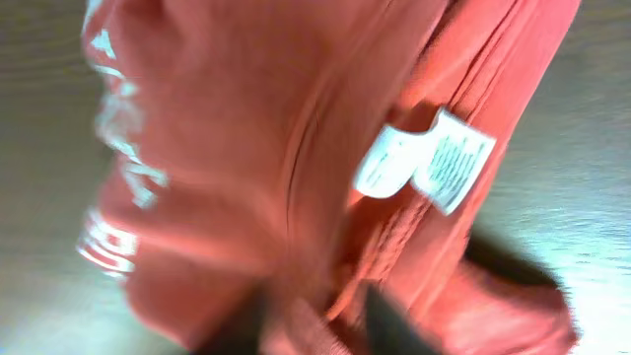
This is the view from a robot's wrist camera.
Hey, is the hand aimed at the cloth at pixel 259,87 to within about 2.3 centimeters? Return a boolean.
False

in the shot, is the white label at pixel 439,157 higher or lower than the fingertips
In the shot, the white label at pixel 439,157 appears higher than the fingertips.

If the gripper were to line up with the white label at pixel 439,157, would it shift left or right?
Right, judging by the image.

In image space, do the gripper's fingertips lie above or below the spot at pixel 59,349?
The gripper's fingertips appear above the spot at pixel 59,349 in the photo.

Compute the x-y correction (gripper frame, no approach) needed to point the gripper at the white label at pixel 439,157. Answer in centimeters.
Move the gripper 4.7 centimeters to the right and 2.8 centimeters up.

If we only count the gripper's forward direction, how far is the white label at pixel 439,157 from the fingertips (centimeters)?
Something like 4.0 centimeters.

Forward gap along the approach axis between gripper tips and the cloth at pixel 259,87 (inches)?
Estimated 3.6 inches.

